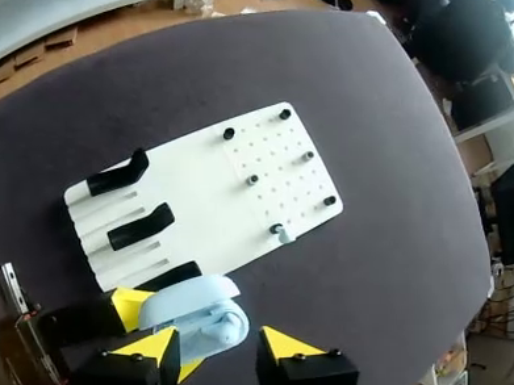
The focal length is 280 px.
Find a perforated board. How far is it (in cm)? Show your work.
Location: (197, 174)
Endpoints: (174, 140), (232, 270)
Apparent span = sqrt((232 - 174)**2 + (270 - 140)**2) = 142 px
Physical span ~ 15.8 cm
Distance = focal length * physical span / apparent span = 280 * 15.8 / 142 = 31.2 cm
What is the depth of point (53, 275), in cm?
26.7
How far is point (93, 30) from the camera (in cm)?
102.8
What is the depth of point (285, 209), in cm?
31.5
